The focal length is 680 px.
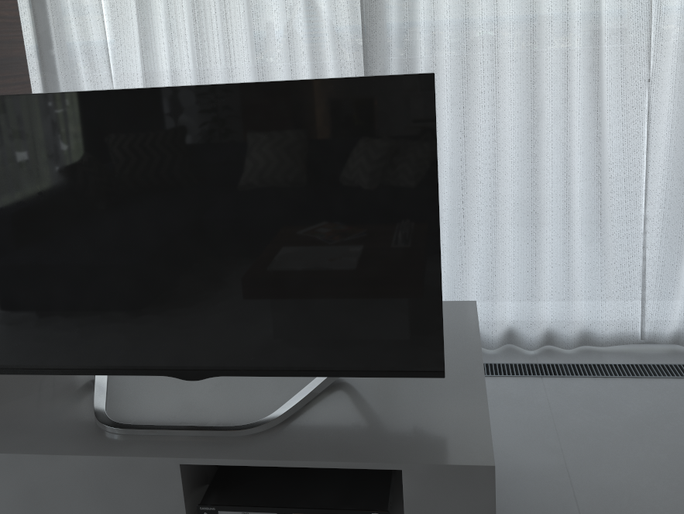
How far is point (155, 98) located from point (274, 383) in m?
0.79

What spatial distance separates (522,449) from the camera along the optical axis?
7.69 feet

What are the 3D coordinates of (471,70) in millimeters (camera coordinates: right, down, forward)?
(510, -734, 2629)

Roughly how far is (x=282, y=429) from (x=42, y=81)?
2.11 m

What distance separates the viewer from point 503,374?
9.56ft

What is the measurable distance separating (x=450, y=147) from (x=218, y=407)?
1529mm

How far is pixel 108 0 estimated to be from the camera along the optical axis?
2.79 meters

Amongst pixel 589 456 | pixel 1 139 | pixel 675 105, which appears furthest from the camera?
pixel 675 105

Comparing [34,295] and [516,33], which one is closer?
[34,295]

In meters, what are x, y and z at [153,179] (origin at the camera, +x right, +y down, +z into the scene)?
(-0.43, -0.18, 1.57)

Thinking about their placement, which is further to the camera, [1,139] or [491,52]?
[491,52]

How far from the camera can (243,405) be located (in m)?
1.74

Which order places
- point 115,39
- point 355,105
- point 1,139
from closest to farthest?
point 355,105, point 1,139, point 115,39

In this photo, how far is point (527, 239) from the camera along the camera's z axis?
9.25 feet

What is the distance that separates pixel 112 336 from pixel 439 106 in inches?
63.2

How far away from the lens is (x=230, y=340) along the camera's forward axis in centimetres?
168

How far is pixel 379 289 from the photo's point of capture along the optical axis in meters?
1.58

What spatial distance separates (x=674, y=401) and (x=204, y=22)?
234cm

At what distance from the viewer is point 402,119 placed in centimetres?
144

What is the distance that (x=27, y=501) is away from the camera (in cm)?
165

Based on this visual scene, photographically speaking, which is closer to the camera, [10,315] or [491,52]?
[10,315]

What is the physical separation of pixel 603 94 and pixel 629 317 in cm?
95

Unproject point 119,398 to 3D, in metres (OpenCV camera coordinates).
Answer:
(-0.57, 0.36, 1.82)
